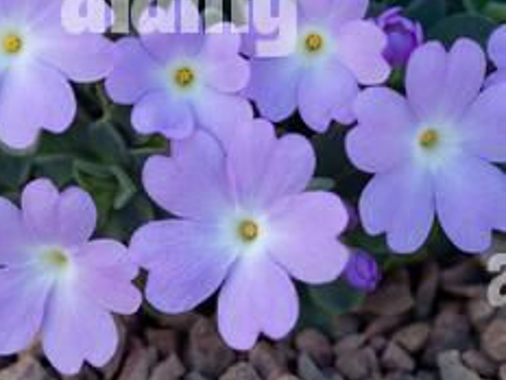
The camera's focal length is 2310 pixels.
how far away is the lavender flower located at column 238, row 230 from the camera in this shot approx. 26.3 cm
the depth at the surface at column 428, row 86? approx. 26.0 cm
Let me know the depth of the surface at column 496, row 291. approx. 28.0 cm
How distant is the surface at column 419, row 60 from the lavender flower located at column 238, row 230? approx. 2.8 cm
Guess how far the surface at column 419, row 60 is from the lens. approx. 25.9 cm
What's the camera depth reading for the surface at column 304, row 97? approx. 26.3 cm
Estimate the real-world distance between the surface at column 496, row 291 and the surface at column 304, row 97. approx. 3.8 cm
